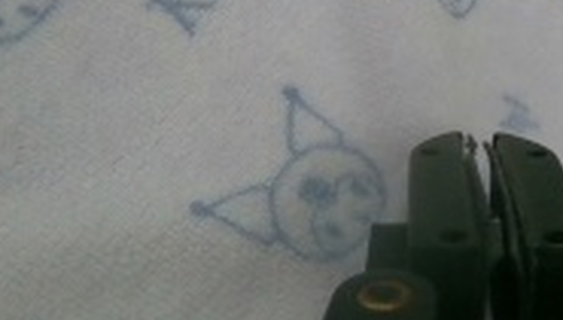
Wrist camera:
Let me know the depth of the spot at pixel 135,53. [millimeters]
107 mm

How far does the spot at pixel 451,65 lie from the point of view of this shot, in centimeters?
13.2 cm

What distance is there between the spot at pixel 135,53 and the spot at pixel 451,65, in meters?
0.062 m

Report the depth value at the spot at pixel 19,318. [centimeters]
9.5 cm

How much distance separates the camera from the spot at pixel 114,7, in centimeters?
10.9 cm

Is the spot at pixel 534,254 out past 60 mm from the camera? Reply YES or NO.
YES

